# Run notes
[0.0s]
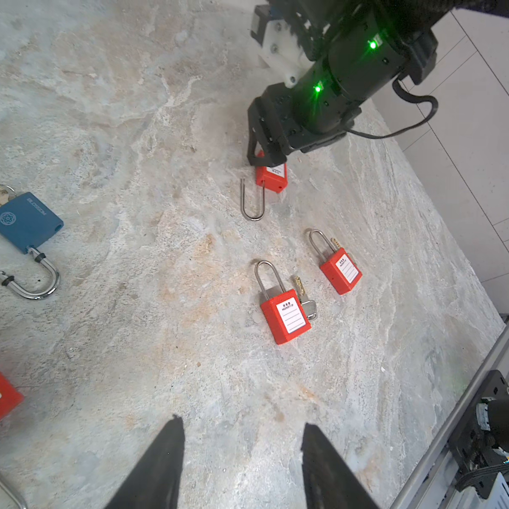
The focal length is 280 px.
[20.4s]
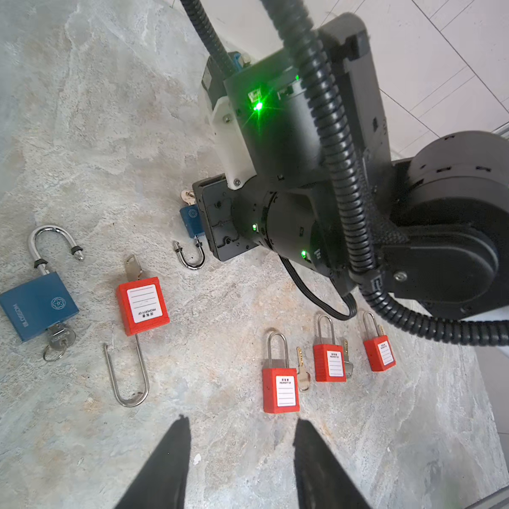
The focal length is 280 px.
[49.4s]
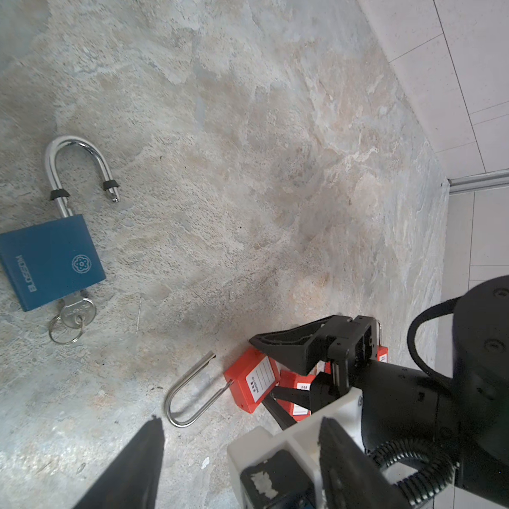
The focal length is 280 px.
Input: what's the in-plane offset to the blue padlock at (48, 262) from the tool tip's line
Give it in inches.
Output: You'd go 4.0 inches left and 0.9 inches up.
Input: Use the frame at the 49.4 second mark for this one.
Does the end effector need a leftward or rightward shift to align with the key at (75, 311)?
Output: That's left.
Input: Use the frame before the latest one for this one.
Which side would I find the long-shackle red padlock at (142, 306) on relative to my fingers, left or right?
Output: Confirmed: left.
